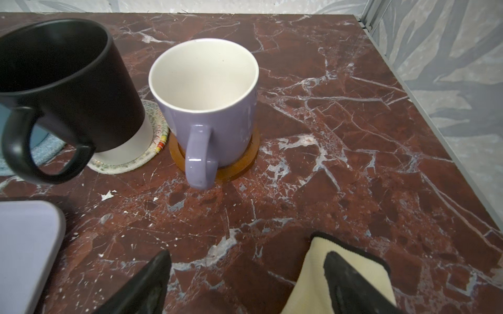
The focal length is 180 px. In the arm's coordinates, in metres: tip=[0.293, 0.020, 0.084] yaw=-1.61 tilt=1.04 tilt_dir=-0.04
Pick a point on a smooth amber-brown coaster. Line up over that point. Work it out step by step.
Smooth amber-brown coaster: pixel (239, 165)
Where the gripper would land: (242, 267)
Gap right in the image ≈ -0.004 m
Gap up in the image ≈ 0.091 m
Image right, in the arm's axes = (cos(yaw), sin(yaw)) = (cos(-1.61), sin(-1.61)) = (-0.039, -0.999)
Image up, in the arm's axes = (-sin(yaw), cos(yaw)) = (0.999, -0.039)
Move = gap right · image right + gap up · image up = -0.004 · (-0.039, -0.999) + 0.091 · (0.999, -0.039) = (0.091, 0.000) m
Goal = tip + move = (0.293, 0.020) + (0.091, 0.000) = (0.384, 0.020) m
Length of the move = √(0.091² + 0.000²) = 0.091 m
Already lined up (within 0.02 m)? 0.091 ≥ 0.02, so no
